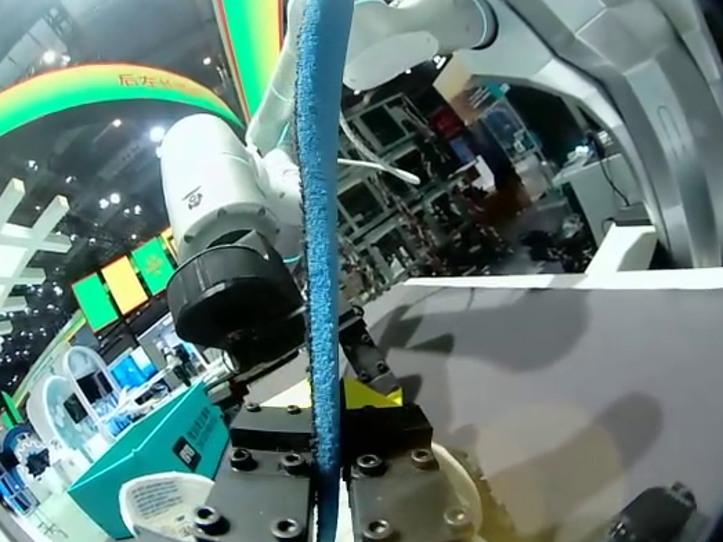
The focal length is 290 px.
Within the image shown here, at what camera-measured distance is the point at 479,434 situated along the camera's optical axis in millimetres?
221

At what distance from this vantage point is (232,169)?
22.9 cm

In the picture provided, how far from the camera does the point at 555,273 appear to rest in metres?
1.687

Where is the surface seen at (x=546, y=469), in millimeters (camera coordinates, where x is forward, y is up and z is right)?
(140, -140, 135)

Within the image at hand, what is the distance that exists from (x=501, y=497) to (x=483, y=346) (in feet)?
0.729

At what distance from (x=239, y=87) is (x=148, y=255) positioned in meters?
4.332

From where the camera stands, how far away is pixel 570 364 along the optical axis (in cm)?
21.4

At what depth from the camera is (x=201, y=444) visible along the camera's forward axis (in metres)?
0.422

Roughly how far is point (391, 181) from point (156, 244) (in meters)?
6.104

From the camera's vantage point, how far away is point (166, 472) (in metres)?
0.288

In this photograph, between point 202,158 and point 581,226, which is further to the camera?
point 581,226

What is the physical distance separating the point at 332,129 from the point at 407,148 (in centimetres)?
255.5

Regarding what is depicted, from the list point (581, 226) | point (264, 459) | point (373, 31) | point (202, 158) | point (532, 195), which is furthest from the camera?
point (532, 195)

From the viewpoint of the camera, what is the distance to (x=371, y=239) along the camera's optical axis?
2.347 metres

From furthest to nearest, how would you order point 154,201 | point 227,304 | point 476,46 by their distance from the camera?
point 154,201
point 476,46
point 227,304

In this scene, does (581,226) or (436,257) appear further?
(436,257)

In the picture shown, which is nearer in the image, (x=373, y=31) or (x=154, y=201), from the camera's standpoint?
(x=373, y=31)

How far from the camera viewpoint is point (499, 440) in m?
0.198

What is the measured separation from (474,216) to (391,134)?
1.065 m

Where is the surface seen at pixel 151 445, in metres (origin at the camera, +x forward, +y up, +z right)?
(0.300, -0.270, -0.314)

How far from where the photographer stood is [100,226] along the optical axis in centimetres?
463.4

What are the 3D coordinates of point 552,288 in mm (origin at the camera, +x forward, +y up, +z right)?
(347, -24, 268)

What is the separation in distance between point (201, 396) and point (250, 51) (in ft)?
16.696
